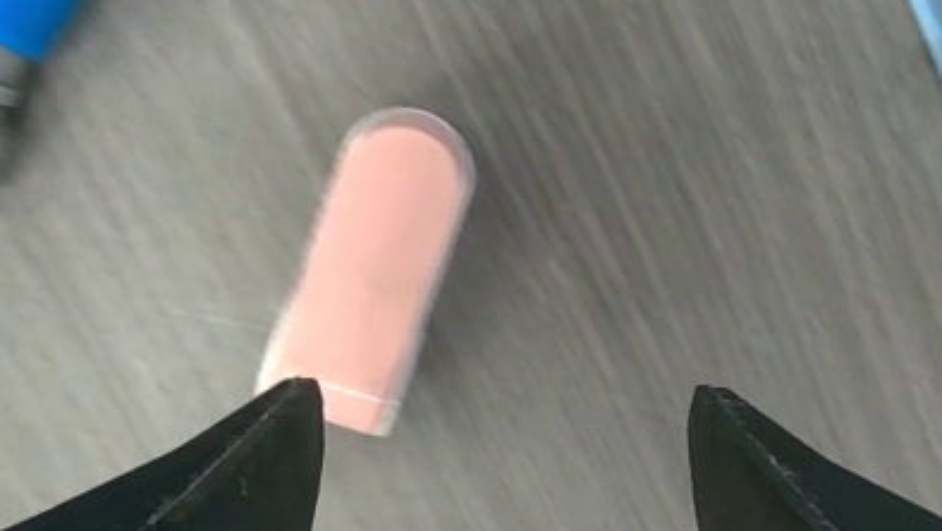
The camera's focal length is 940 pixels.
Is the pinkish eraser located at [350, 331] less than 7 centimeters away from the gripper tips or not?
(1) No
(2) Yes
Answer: (2)
